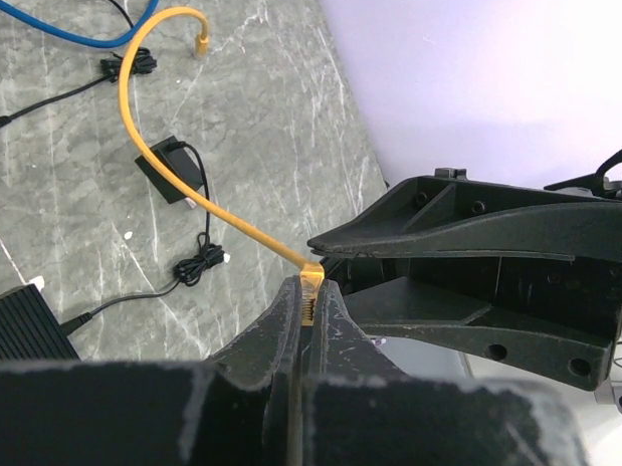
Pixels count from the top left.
relative depth the point at (14, 231) wrt the point at (605, 350):
0.135 metres.
the point at (542, 365) camera range:
0.175 metres.
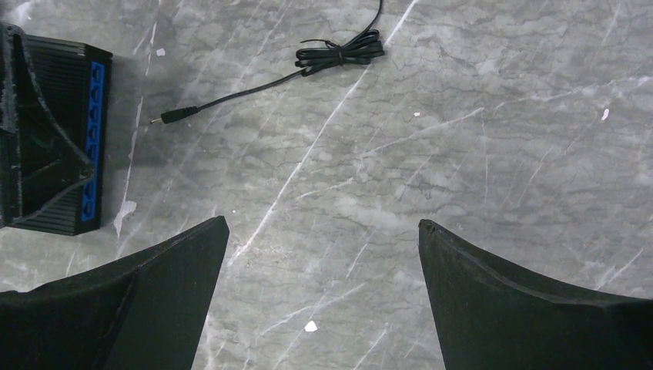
the point at (243, 224) camera range:
0.262 metres.
